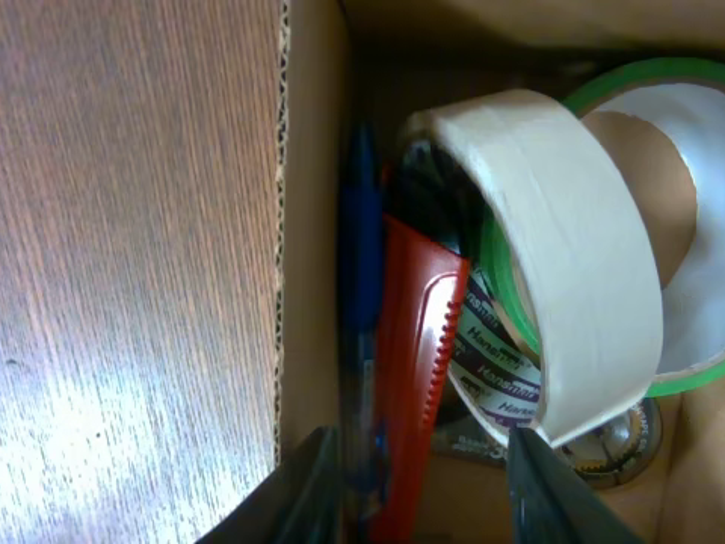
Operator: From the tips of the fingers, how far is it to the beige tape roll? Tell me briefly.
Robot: The fingertips are 6.4 centimetres from the beige tape roll.
